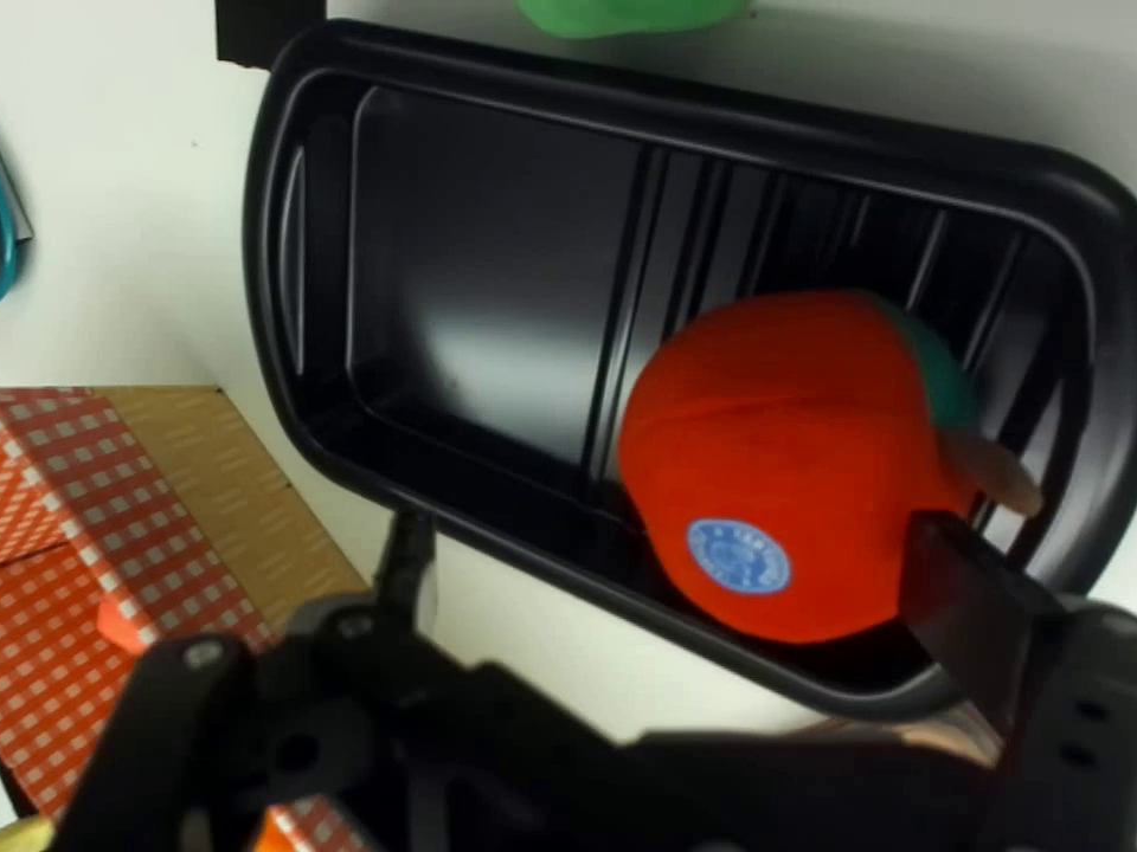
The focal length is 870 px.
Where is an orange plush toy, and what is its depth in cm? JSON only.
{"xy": [781, 445], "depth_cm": 16.5}
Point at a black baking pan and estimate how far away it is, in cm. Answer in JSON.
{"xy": [518, 205], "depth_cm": 26.5}
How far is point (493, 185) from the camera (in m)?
0.27
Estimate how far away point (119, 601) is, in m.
0.28
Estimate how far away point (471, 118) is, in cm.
26.2
